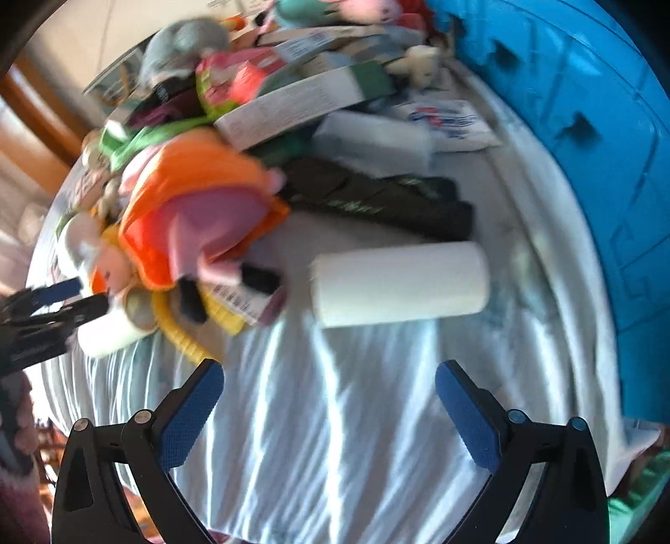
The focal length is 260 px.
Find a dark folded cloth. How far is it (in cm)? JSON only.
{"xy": [385, 201], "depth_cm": 16.9}
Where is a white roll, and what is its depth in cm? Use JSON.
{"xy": [402, 285], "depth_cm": 13.1}
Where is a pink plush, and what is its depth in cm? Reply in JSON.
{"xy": [197, 209], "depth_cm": 13.7}
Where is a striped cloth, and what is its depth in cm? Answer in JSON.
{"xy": [335, 440], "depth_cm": 14.3}
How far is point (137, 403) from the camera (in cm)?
17.0
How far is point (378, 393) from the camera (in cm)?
14.9
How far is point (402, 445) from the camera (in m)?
0.135
